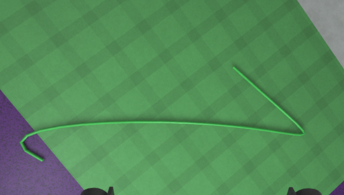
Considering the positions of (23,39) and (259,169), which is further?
(259,169)

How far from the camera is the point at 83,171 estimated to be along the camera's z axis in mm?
347

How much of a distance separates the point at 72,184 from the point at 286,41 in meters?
0.390

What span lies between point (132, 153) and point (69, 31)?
195 mm

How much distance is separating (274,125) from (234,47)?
13.8cm

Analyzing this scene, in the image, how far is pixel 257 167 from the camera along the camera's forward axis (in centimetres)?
38.5

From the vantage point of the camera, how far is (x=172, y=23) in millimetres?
367

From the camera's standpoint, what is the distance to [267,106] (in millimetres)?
388

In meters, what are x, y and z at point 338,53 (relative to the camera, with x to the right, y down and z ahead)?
(0.837, -0.223, 1.229)

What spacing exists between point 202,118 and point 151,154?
0.307 ft

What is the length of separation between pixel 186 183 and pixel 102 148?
13.4cm

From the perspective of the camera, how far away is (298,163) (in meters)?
0.395

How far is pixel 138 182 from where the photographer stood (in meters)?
0.358

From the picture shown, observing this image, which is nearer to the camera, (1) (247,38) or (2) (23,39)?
(2) (23,39)

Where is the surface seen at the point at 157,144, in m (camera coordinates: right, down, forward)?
(-0.021, 0.068, 0.362)

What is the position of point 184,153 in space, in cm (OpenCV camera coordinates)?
(1.9, 8.4, 36.8)

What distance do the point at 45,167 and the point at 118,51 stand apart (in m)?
0.189

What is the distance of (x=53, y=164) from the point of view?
0.342 metres

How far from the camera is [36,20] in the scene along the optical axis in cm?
33.9

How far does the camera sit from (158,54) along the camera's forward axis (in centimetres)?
36.4
